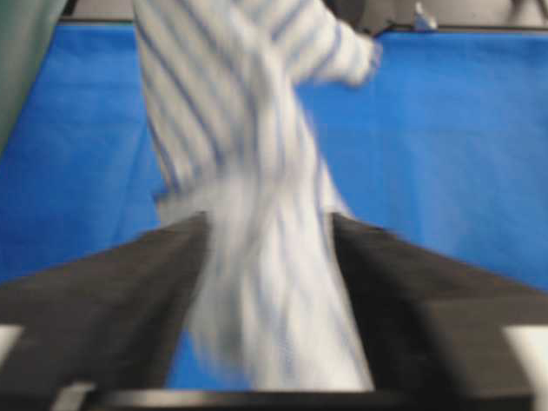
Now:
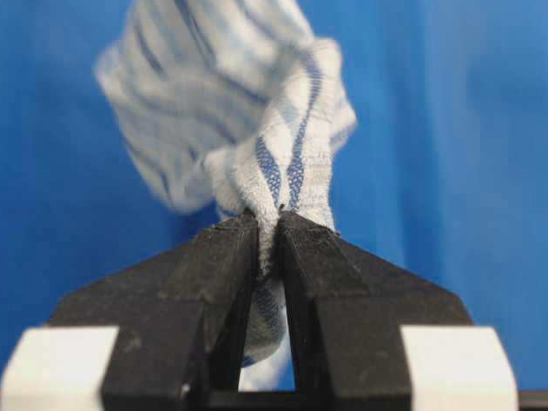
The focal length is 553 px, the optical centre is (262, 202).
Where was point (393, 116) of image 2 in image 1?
hidden
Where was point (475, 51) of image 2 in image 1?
[457, 228]
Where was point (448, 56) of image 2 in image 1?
[436, 231]
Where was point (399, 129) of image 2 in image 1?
hidden
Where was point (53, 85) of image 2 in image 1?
hidden
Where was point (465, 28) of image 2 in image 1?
[448, 210]
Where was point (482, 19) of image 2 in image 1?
[461, 204]
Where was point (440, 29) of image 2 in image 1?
[429, 211]
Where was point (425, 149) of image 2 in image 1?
hidden
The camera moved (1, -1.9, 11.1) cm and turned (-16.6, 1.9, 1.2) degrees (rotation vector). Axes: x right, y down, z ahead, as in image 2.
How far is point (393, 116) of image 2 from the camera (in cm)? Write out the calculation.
Match in image 1: hidden, so can't triangulate
Depth by eye ≈ 38.9 cm
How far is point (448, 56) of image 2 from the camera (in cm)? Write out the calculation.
Match in image 1: (436, 231)
Lens distortion: small
Without the rotation = (436, 231) rotated by (16.6, -1.9, -1.2) degrees = (419, 65)
Parallax in x = 419 - 448 = -29 px
Pixels from centre = 419 - 262 = 157 px
Depth = (focal length × move right - pixels from centre × move ahead) / parallax = (553 × 1 - 157 × 11.1) / (-29) = (553 - 1742.7) / (-29) = -1189.7 / (-29) = 41.0 cm
